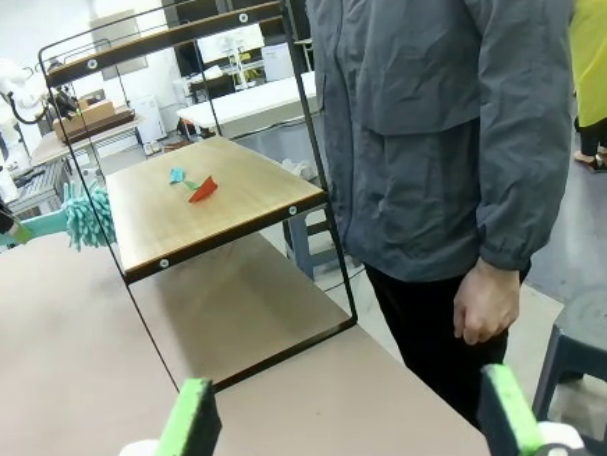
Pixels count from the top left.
**At what distance from the camera does the surface at (256, 184) appear?
A) 894 mm B) 543 mm**
B)

**Which lies at a shorter distance from the camera: the surface at (404, 202) or the surface at (323, 427)?
A) the surface at (323, 427) B) the surface at (404, 202)**
A)

**Does the surface at (10, 275) appear deeper in the image than the surface at (595, 137)?
A) No B) Yes**
A)

**Estimate the camera's range to the surface at (270, 349).
A) 249 mm B) 544 mm**
B)

**I want to know how far the surface at (531, 60) is from the camera.
A) 1335 mm B) 429 mm C) 243 mm D) 756 mm**
B)

